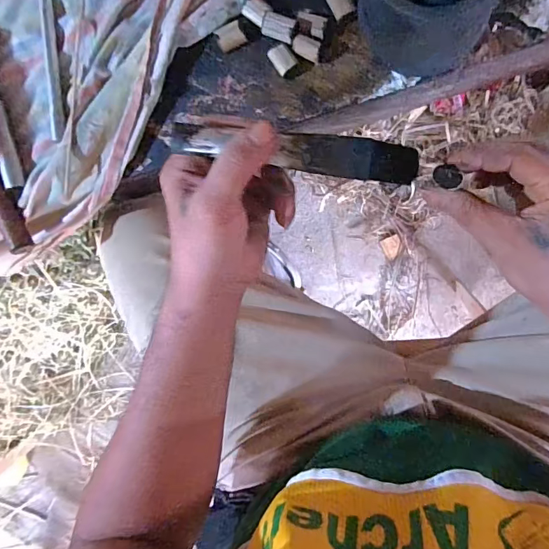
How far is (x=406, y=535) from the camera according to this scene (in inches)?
10.39

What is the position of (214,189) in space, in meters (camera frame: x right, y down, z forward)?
(-0.034, -0.052, 0.263)

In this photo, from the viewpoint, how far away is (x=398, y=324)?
916mm

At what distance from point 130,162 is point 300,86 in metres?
0.18

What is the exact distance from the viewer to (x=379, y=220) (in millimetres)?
894

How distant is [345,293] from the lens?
36.92 inches

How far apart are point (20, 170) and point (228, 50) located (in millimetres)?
237

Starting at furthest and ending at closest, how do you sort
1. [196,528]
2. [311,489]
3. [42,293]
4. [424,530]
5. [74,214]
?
[42,293], [74,214], [196,528], [311,489], [424,530]

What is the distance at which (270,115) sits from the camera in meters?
0.41

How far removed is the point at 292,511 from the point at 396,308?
27.06 inches

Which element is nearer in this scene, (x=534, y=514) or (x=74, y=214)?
(x=534, y=514)

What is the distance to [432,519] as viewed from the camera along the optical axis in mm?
262

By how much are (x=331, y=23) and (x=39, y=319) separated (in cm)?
82.8

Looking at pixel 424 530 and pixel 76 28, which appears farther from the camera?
pixel 76 28

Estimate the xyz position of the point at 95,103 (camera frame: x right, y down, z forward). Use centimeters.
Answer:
(-16.7, -16.5, 42.5)

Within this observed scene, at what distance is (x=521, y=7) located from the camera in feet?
1.14

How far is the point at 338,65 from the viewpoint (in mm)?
391

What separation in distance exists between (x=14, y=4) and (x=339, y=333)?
1.553 feet

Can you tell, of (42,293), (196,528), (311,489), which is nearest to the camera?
(311,489)

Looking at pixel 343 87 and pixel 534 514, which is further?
pixel 343 87

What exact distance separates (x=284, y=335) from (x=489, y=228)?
26.7 centimetres

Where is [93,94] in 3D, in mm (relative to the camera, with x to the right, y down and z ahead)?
(-169, -173, 425)

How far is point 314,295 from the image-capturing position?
3.139 ft
